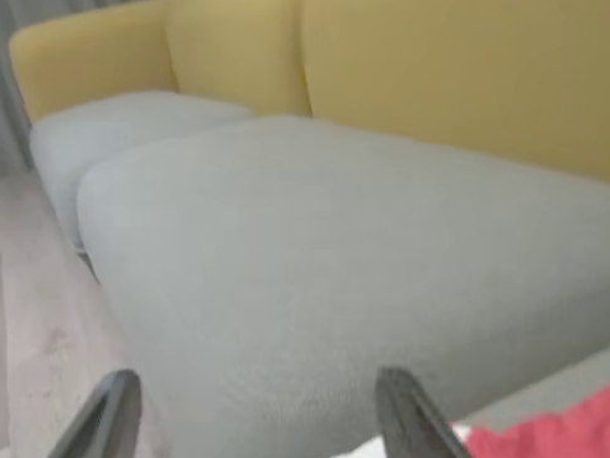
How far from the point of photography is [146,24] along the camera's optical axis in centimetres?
247.9

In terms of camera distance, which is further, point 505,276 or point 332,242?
point 332,242

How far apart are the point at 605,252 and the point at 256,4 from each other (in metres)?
1.303

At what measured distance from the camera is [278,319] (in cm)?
54.3

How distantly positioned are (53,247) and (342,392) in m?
1.698

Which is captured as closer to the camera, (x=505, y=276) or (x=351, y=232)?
(x=505, y=276)

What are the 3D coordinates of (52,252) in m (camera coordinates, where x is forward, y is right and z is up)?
(1.893, -0.802, -0.072)

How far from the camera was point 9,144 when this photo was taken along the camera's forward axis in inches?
123.96

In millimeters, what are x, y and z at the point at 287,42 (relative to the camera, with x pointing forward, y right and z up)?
(1587, -47, 446)

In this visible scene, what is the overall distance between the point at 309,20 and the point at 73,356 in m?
0.918

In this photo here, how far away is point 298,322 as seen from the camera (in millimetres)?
533

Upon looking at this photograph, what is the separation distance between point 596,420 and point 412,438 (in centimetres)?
29.2

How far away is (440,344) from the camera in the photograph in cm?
49.9

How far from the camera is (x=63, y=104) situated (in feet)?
8.052

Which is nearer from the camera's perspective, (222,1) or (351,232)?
(351,232)

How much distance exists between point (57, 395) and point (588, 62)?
1020 mm

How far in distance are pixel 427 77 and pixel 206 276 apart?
63.6 centimetres

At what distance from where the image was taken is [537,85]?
2.951ft

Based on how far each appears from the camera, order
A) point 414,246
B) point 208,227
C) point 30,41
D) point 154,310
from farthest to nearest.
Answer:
1. point 30,41
2. point 208,227
3. point 154,310
4. point 414,246

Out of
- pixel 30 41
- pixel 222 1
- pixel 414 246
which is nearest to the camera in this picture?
pixel 414 246

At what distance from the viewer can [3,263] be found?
1.876m

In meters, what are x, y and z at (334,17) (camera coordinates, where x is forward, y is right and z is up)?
(1.368, 0.057, 0.431)

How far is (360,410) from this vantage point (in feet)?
1.505
